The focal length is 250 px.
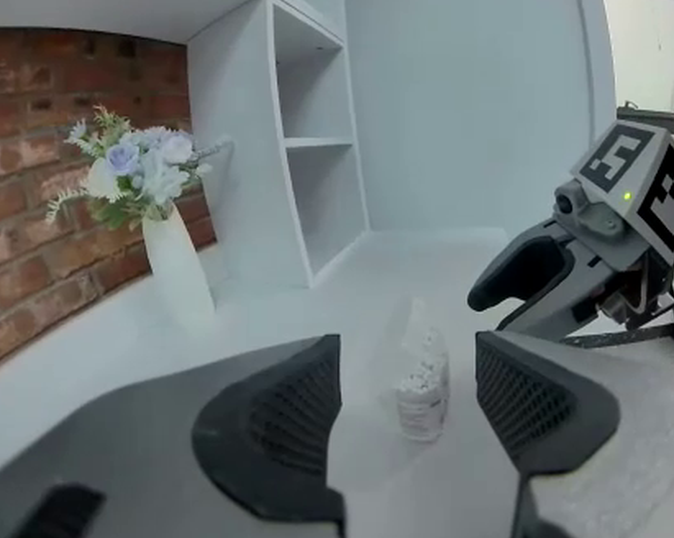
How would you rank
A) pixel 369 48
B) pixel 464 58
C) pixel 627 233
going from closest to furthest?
pixel 627 233 < pixel 464 58 < pixel 369 48

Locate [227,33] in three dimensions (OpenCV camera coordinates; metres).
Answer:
(-0.225, -0.386, 0.319)

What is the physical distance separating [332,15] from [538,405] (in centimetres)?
77.7

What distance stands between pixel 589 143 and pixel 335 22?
35.74 inches

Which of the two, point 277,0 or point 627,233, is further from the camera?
point 277,0

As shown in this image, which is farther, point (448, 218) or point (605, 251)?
point (448, 218)

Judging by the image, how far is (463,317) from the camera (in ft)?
1.013

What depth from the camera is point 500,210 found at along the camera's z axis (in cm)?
73.4

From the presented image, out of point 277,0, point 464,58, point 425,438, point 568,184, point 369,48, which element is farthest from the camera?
point 369,48

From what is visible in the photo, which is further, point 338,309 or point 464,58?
point 464,58

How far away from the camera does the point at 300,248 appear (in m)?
0.439

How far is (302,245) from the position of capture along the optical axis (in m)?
0.443

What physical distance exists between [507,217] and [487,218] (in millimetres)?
75

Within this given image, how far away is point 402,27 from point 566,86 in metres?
0.618

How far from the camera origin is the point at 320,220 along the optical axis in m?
0.721

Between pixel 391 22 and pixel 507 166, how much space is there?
26.51 inches

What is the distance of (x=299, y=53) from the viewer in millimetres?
484

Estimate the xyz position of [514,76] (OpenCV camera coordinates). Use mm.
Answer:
(543, -618, 503)

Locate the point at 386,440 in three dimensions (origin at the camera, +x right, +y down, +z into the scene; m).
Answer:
(0.034, 0.151, 0.202)

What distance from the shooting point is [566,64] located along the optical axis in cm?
39.7

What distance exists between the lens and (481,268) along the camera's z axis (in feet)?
1.316

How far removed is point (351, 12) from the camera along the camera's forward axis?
62.2 cm

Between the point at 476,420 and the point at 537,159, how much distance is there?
846 millimetres
